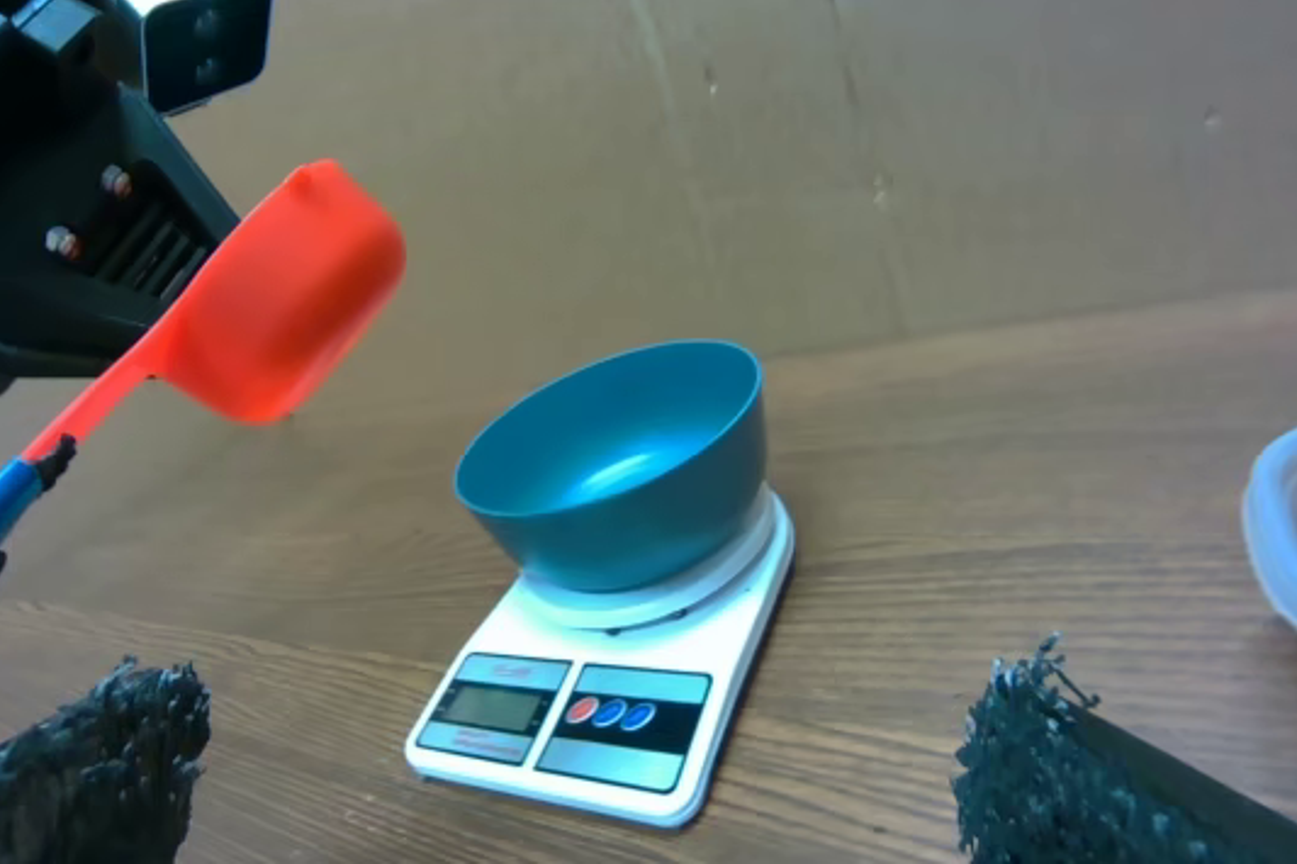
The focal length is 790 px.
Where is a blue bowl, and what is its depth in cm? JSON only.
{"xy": [653, 429], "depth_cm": 48.0}
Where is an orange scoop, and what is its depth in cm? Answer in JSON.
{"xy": [290, 290], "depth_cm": 16.3}
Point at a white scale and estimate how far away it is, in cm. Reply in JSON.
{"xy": [577, 716], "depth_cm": 34.5}
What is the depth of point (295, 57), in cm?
75.7
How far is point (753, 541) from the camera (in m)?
0.381
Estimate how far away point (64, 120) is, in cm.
18.2
